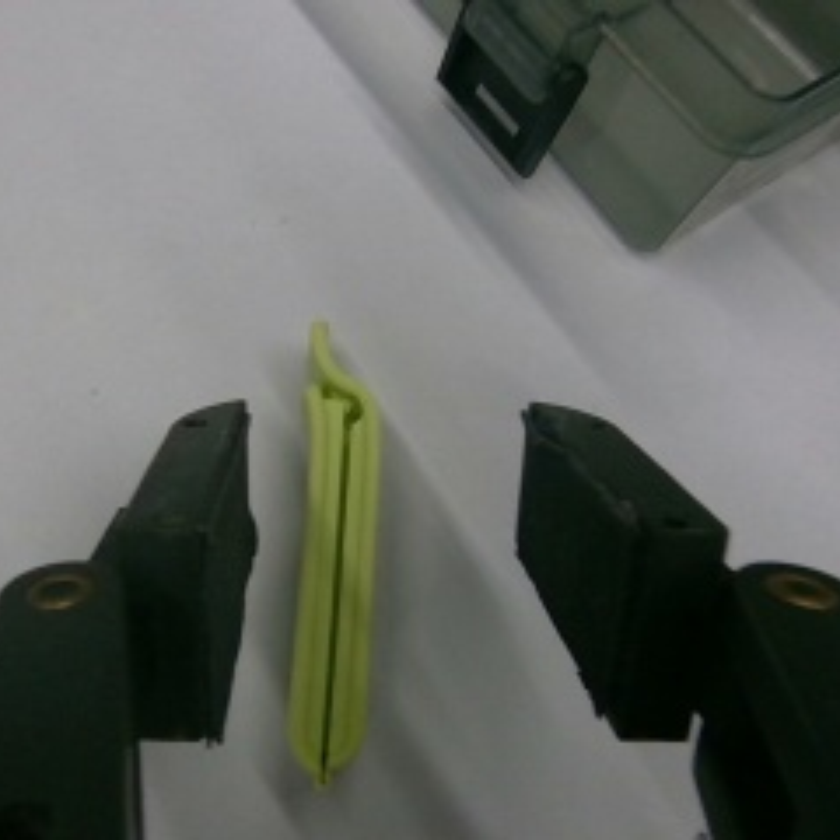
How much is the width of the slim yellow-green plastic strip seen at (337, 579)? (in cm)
1.1
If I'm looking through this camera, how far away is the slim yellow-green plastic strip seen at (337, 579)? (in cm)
11.4
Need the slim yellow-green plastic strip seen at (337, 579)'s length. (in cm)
6.1
